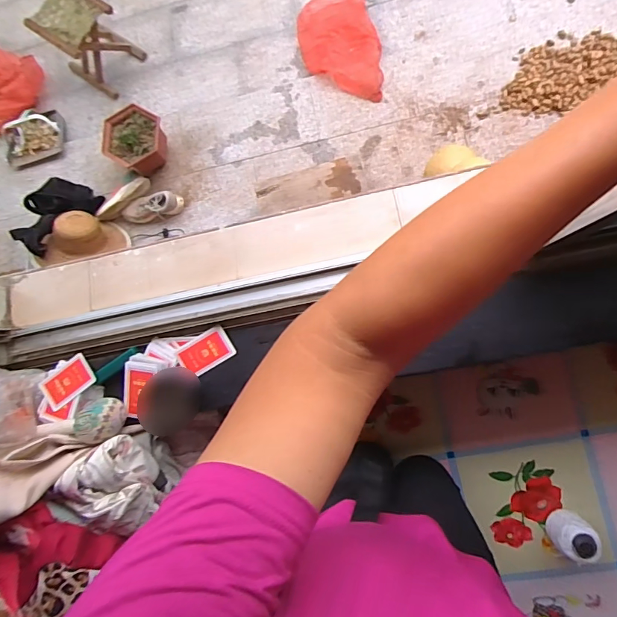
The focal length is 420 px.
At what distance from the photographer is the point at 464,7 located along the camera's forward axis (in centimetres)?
166.3

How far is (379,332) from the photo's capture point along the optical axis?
251 mm

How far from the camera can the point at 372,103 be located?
5.292ft

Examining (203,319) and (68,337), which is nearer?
(68,337)

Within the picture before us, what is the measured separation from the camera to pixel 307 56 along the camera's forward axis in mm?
1624

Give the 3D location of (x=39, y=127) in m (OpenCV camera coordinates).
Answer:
(-0.874, -0.588, 1.333)

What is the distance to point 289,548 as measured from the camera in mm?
203

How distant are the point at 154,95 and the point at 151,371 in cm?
133.6

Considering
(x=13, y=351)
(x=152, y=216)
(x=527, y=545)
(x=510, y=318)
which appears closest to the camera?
(x=13, y=351)

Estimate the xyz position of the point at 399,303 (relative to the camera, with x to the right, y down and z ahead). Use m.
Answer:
(0.053, -0.003, 0.247)

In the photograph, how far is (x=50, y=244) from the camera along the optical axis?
111.7 cm

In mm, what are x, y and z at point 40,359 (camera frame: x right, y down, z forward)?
(-377, 72, 582)

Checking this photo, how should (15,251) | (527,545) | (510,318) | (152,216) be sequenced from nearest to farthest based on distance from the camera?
(510,318) < (527,545) < (15,251) < (152,216)

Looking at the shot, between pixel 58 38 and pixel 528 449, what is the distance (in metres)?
1.716

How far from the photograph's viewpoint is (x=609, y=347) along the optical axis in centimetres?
91.0

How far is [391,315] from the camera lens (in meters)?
0.248

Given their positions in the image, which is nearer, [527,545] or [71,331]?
[71,331]

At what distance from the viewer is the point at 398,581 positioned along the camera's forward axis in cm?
27.7

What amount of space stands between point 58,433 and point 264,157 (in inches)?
50.47

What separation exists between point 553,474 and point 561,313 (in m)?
0.405

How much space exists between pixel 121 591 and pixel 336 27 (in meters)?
1.840

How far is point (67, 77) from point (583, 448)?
1878mm

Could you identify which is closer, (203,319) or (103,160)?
(203,319)
